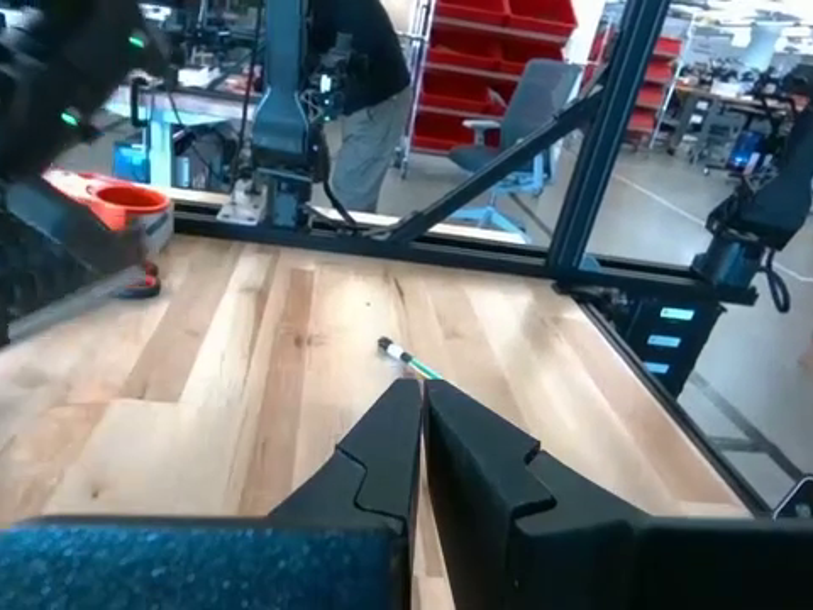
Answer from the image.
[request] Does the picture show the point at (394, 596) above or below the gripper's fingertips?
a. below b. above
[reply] a. below
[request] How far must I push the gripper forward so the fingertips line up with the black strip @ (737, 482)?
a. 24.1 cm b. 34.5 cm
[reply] a. 24.1 cm
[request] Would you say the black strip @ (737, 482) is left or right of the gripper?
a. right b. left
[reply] a. right
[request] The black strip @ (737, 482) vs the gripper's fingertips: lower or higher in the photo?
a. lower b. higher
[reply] a. lower
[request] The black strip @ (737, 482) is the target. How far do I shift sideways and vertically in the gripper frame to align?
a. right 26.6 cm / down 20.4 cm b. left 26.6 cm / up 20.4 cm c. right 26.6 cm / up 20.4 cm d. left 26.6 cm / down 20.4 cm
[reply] a. right 26.6 cm / down 20.4 cm
